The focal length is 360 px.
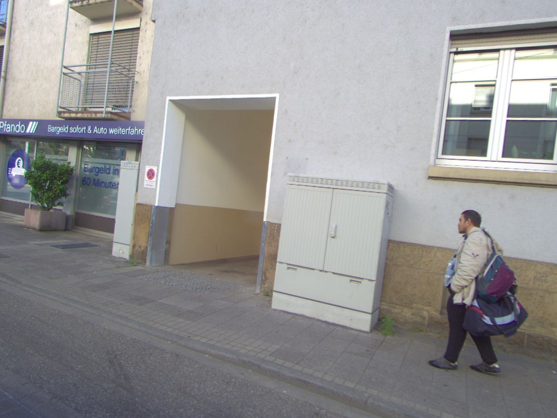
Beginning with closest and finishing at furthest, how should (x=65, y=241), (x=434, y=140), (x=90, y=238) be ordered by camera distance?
(x=434, y=140), (x=65, y=241), (x=90, y=238)

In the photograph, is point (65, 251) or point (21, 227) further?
point (21, 227)

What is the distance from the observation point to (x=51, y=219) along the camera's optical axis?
9.61 m

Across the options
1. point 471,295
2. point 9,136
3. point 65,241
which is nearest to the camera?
point 471,295

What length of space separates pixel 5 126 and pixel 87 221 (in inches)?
155

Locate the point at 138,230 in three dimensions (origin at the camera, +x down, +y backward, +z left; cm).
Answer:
(40, -698, 268)

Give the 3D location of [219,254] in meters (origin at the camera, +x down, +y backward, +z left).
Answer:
(1.07, -8.74, 1.42)

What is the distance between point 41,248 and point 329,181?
6301mm

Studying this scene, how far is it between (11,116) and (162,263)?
28.3 feet

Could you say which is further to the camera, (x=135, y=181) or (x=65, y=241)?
(x=65, y=241)

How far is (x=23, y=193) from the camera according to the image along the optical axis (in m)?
11.4

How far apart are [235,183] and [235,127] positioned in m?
1.31

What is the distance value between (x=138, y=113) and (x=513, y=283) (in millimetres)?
8833

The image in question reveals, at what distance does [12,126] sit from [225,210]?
7.07 metres

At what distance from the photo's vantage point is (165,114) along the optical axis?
6.85 m

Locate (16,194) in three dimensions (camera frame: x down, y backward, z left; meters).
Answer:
(-0.42, -11.62, 8.19)

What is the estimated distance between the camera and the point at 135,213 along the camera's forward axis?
277 inches

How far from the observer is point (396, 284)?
15.5 feet

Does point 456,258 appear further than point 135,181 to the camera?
No

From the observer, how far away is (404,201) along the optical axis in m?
4.78

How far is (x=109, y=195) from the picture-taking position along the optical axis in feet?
31.5

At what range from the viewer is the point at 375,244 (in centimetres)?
436

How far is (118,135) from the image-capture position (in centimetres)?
878
